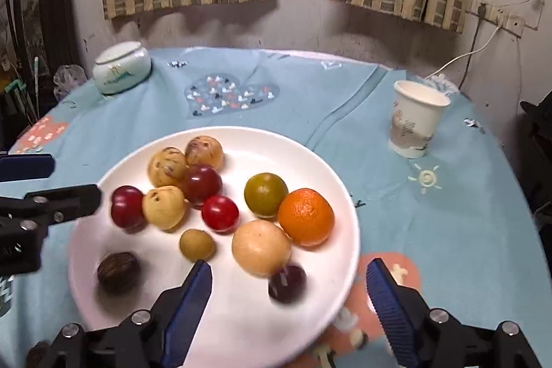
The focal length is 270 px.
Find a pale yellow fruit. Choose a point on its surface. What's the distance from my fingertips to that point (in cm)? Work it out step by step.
Where the fingertips would meet: at (293, 268), depth ≈ 12.9 cm
Pale yellow fruit: at (262, 248), depth ≈ 19.0 cm
Ahead = object depth - fingertip depth = 19.0 - 12.9 = 6.1 cm
Right of the fingertips ≈ -2.2 cm
Down from the fingertips ≈ 0.3 cm
Distance = √(ahead² + right² + down²) = √(6.1² + (-2.2)² + 0.3²) = 6.5 cm
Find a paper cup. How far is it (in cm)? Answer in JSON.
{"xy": [418, 106], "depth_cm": 26.4}
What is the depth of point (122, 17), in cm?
91.5
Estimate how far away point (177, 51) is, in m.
0.559
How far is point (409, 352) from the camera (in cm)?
6.7
